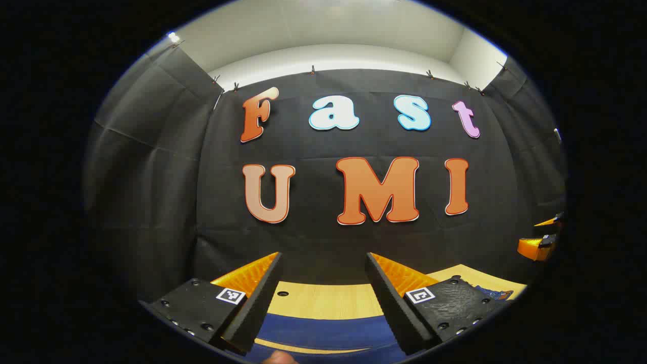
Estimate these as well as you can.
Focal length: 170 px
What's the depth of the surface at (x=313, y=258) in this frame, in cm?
82.8 centimeters
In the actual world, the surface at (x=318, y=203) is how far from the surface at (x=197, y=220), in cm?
86.9 centimeters
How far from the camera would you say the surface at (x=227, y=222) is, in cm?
87.5 centimeters
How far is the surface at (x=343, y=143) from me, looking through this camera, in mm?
845 millimeters
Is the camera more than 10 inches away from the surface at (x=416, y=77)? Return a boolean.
true
